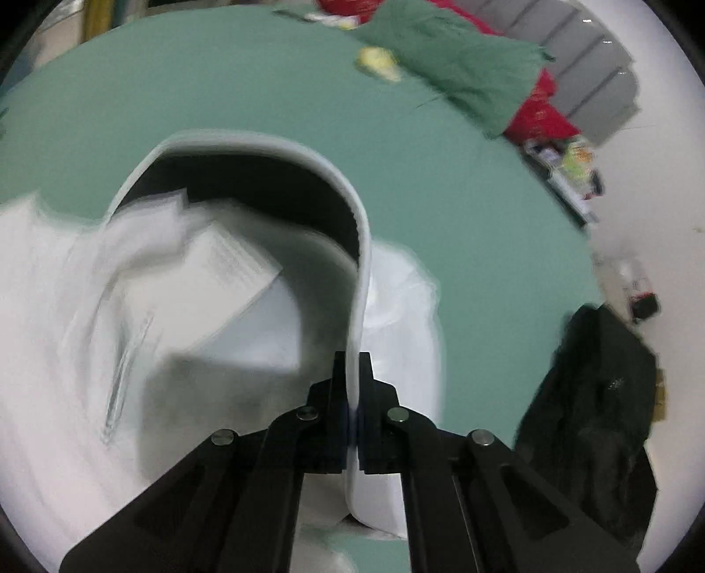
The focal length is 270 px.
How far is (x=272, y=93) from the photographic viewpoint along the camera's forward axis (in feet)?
1.031

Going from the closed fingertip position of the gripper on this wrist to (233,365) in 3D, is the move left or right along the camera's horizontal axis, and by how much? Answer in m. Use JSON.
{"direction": "left", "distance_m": 0.071}

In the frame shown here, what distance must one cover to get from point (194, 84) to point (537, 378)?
2.028 ft

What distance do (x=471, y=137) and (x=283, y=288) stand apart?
63.7 cm

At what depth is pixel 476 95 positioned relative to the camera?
538 mm

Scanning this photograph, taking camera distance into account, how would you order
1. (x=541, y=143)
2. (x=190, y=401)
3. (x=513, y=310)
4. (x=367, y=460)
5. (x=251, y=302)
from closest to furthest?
(x=367, y=460)
(x=190, y=401)
(x=251, y=302)
(x=513, y=310)
(x=541, y=143)

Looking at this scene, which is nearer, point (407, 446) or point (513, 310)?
point (407, 446)

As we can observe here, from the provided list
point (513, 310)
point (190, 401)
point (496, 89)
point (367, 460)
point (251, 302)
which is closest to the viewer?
point (367, 460)

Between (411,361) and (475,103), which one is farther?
(475,103)

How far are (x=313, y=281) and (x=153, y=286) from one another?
0.352 ft

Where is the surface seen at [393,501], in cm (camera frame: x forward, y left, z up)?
(13.7, -2.7, -13.5)

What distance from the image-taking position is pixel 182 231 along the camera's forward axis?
5.95 inches

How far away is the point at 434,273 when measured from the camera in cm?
25.0

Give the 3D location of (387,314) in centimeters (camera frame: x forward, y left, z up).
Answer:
(20.3, -2.8, -1.6)

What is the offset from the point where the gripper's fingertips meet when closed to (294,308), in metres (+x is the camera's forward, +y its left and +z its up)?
(0.041, 0.037, 0.027)

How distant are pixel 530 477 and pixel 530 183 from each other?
2.580 feet

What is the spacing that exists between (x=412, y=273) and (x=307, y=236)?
0.343 ft

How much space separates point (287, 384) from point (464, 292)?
192 mm

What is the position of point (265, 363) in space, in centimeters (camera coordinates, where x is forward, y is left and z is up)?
(15.4, 5.2, -4.2)

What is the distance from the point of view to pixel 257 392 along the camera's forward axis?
145 mm

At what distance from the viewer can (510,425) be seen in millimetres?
204

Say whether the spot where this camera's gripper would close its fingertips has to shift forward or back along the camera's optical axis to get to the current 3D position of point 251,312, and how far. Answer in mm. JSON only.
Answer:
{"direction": "forward", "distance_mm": 32}

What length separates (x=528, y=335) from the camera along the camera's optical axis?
0.890 feet

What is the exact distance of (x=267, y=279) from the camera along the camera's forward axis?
0.548 feet

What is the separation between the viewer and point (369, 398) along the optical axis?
0.089 meters

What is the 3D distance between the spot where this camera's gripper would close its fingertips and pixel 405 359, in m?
0.075

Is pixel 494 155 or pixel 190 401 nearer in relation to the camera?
pixel 190 401
